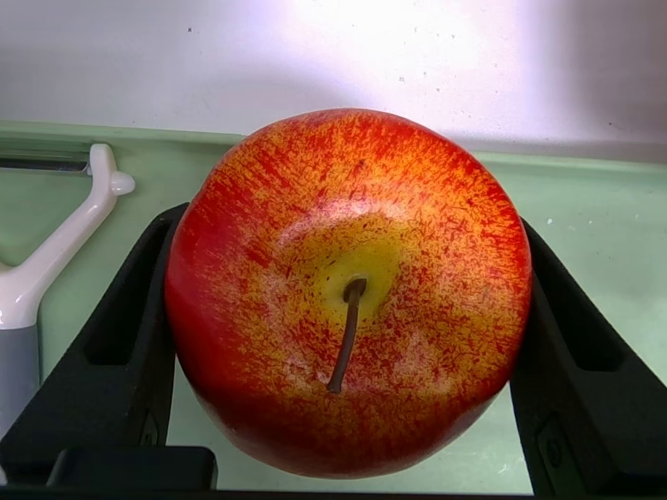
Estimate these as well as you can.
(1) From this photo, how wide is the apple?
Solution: Roughly 0.070 meters.
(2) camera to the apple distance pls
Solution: I'd estimate 0.086 meters.
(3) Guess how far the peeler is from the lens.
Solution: Estimated at 0.155 meters.
